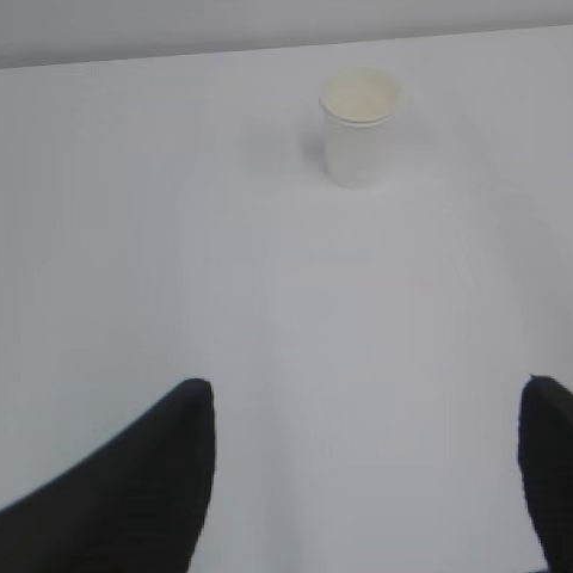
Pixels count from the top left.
Q1. How much reach is still needed along the approach axis to get level with the paper cup near (361, 96)?
A1. ~42.6 cm

Q2. What would it take, sideways and vertically, for the arm to point at the paper cup near (361, 96)?
A2. left 0.2 cm and up 2.8 cm

